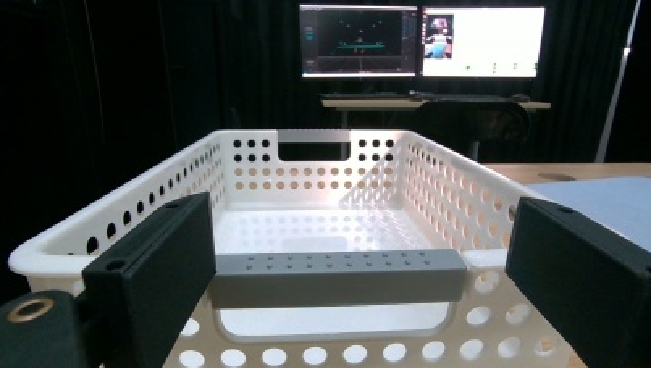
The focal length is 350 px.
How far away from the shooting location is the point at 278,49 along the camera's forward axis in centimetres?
210.9

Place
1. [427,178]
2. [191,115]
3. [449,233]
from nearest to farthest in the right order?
[449,233] → [427,178] → [191,115]

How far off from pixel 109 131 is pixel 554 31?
255.6cm

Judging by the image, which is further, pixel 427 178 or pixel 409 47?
pixel 409 47

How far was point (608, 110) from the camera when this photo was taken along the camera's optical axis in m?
2.370

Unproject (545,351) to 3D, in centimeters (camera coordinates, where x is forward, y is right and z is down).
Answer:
(13.6, 8.6, 6.5)

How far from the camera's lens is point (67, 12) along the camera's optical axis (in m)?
1.083

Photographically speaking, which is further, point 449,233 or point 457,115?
point 457,115

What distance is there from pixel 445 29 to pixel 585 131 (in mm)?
1359

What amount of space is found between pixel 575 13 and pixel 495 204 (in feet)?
8.849

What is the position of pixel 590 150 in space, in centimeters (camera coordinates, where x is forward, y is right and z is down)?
(243.7, 185.4, -23.2)

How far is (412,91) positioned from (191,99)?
1.175 m

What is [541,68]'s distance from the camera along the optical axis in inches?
89.06

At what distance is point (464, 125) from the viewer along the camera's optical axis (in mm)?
1304

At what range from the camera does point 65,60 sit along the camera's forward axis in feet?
3.655

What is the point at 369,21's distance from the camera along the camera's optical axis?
1.797 meters

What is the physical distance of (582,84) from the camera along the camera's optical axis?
2.308 m
